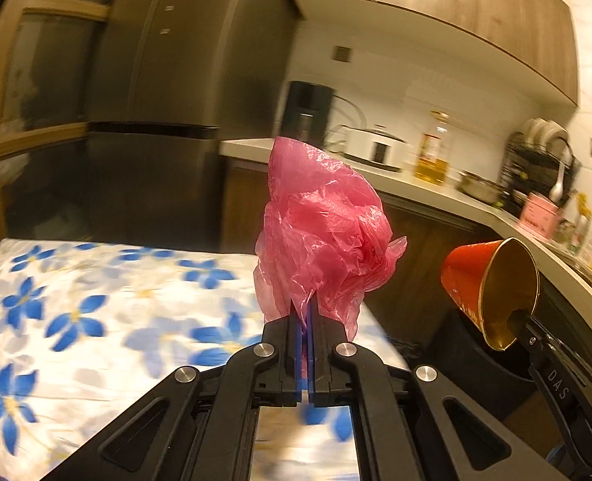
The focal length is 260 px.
Could you work out the distance between the crumpled pink plastic bag seen at x=327, y=232 and the steel fridge seen at x=161, y=112? Say it as you would aloud.
=> Eighty-five centimetres.
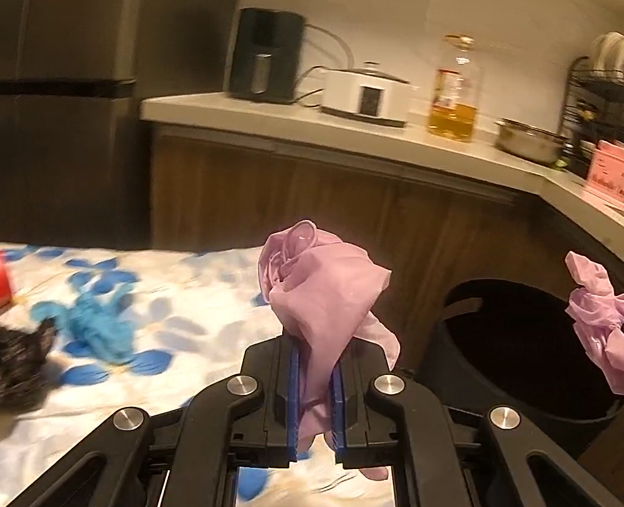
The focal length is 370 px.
Could you work out the distance between the L-shaped kitchen counter seen at x=438, y=146 and point x=532, y=78? Say it as you would aloud.
=> Seventy-six centimetres.
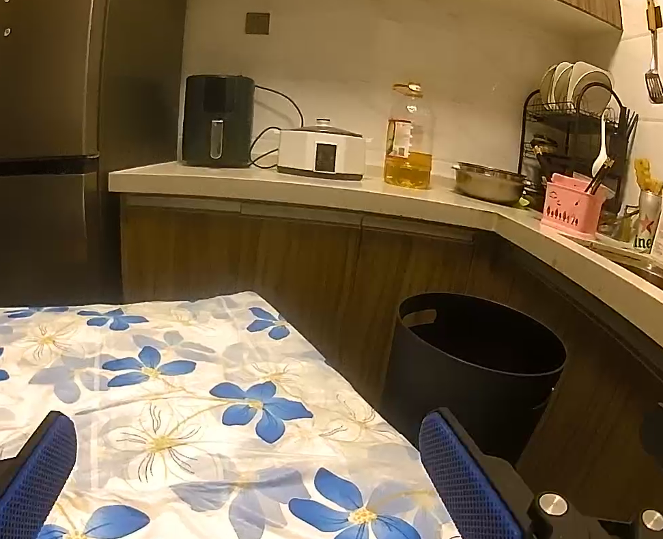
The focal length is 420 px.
Could you work out the distance between point x=240, y=171 and the flowered cloth seen at x=128, y=402? Say it as you would aloud.
=> Ninety-three centimetres.
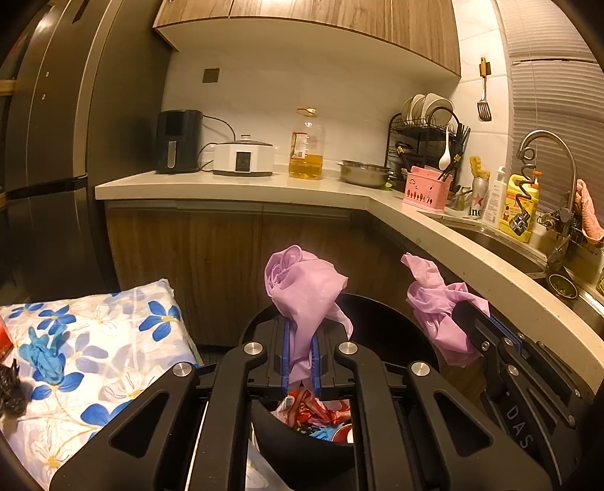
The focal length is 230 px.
Could you work out the distance between the round black trash bin seen at x=389, y=332 and point x=409, y=178? Say it as you would aloud.
=> Sixty-two centimetres.
